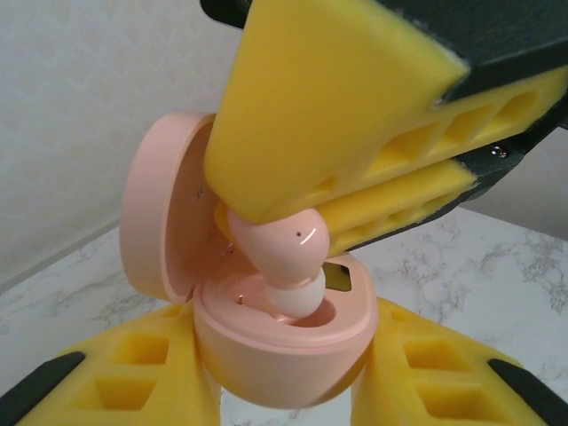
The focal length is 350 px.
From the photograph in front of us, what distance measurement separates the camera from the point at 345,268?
9.0cm

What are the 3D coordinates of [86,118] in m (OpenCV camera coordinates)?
(-0.277, -0.134, 0.490)

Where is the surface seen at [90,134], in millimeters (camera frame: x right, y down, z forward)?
(-279, -114, 503)

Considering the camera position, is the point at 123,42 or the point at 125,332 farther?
the point at 123,42

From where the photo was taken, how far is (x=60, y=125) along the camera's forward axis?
1.519 feet

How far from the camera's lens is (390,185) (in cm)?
7.7

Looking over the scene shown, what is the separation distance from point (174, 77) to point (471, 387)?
639 millimetres

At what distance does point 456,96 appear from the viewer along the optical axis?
0.150 ft

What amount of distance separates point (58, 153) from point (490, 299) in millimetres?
615

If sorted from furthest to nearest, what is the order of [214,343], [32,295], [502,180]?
1. [502,180]
2. [32,295]
3. [214,343]

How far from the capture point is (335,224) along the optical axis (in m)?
0.071

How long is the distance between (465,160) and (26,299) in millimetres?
521

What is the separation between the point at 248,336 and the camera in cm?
6.0

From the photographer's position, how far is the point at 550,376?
36.9 cm

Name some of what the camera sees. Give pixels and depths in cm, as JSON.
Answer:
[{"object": "case", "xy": [266, 351], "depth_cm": 5.8}]

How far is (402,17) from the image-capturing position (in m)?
0.044

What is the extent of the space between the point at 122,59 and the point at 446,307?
1.857ft

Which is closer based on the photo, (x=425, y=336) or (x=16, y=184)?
(x=425, y=336)
